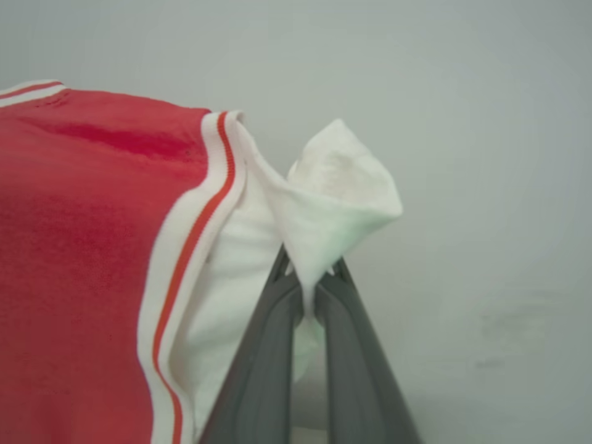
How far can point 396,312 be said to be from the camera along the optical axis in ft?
1.25

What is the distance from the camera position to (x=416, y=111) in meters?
0.28

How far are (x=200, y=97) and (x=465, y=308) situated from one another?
15.02 inches

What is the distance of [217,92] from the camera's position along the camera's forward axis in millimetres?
270

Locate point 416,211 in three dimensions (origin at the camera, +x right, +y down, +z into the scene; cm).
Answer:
(13.2, -1.2, 32.5)

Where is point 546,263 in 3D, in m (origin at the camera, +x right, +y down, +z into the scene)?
(0.300, 0.050, 0.341)

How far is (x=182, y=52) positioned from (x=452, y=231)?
0.33 meters

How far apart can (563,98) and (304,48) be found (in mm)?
250

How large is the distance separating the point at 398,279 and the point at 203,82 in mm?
297

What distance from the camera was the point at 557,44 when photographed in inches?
9.24

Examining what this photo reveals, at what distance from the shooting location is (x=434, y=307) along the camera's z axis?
1.210 ft

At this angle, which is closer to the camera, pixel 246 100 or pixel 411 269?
pixel 246 100

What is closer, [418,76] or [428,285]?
[418,76]

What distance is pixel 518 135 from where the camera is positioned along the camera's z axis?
28.5 centimetres

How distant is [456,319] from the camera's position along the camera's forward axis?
371 mm

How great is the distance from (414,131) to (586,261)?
277 millimetres

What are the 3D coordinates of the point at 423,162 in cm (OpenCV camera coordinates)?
(13.0, -6.1, 30.0)

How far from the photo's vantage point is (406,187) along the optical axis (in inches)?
12.32

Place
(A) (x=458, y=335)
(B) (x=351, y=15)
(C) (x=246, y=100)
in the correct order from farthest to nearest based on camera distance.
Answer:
(A) (x=458, y=335)
(C) (x=246, y=100)
(B) (x=351, y=15)

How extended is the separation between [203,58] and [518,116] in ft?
0.98

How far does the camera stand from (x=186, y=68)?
261mm

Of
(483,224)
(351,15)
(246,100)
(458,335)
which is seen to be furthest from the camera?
(458,335)
